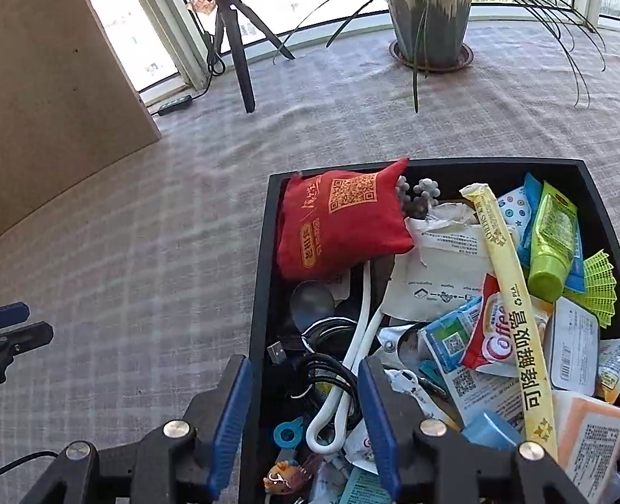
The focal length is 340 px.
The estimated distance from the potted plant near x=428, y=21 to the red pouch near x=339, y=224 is 34cm.
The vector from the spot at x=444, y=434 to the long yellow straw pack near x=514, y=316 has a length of 14cm.
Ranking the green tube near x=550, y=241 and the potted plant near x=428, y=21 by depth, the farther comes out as the potted plant.
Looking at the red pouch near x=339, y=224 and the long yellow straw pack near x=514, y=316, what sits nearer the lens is the long yellow straw pack.
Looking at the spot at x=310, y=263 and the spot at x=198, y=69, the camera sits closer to the spot at x=310, y=263.
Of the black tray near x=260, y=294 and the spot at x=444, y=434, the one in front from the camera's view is the spot at x=444, y=434.
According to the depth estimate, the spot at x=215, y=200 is 39cm from the camera.
